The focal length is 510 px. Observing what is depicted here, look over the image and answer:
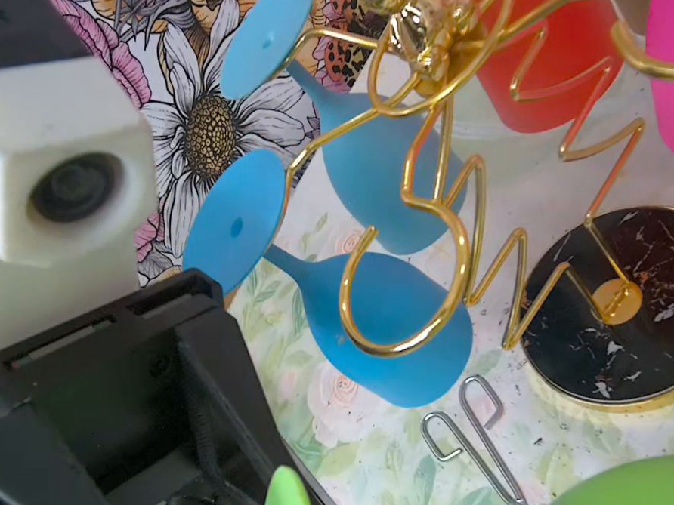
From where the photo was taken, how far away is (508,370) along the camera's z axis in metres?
0.448

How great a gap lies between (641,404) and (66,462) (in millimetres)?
371

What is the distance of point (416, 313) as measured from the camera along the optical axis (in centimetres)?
29.5

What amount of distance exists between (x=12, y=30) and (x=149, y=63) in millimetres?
656

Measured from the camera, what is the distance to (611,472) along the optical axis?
0.447ft

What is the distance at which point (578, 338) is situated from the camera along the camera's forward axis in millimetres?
401

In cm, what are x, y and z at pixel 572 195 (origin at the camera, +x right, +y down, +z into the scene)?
(21.5, -4.3, 48.7)

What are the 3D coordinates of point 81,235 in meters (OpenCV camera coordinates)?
(-0.062, -0.003, 0.124)

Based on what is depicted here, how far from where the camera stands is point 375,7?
20.9cm

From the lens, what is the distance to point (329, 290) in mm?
281

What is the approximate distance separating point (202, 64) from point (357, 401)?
0.485 meters

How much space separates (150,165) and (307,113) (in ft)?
2.483

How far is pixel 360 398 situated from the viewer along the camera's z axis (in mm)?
543

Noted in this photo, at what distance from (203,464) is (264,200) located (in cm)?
11.3

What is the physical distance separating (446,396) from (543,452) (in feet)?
0.339

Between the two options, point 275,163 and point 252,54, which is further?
point 252,54

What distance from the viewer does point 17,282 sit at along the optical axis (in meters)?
0.142

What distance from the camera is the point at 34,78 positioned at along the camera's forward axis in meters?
0.104

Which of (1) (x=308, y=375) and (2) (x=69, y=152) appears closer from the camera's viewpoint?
(2) (x=69, y=152)

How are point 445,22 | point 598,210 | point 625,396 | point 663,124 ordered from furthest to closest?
point 598,210 > point 625,396 > point 663,124 > point 445,22

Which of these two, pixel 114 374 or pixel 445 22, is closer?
pixel 114 374

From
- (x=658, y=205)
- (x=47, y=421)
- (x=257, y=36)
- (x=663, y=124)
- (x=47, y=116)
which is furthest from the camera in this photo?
(x=658, y=205)

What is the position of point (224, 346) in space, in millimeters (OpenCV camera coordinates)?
(-36, 29, 158)
